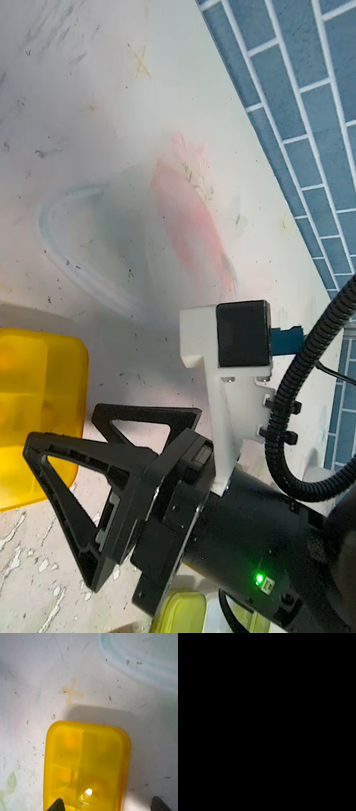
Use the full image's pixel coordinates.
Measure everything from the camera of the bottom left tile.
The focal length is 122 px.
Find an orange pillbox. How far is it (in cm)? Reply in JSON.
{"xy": [85, 755], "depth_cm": 10.2}
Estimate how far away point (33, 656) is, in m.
0.13
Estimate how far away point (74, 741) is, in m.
0.10
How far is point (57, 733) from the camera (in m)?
0.11
